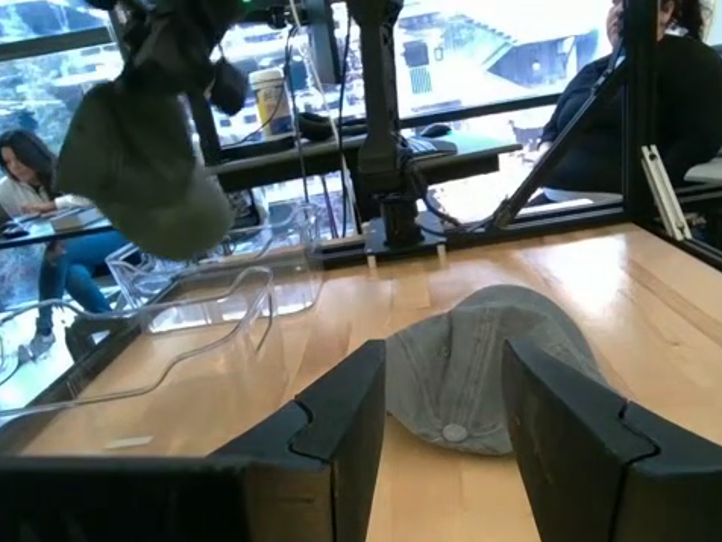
Looking through the camera, the spot at (601, 356) is about forty-two centimetres away.
The spot at (334, 78) and the spot at (615, 234) differ in depth, and the closer of them is the spot at (615, 234).
The distance of the spot at (548, 431) from the spot at (326, 266) is about seventy-two centimetres.
Relative to the camera, the spot at (241, 143) is deeper than the spot at (326, 266) by forty-nine centimetres.
The segment joining the spot at (241, 143) and the spot at (601, 356) has a length of one hundred nine centimetres.
The spot at (367, 397) sits eight centimetres from the camera.
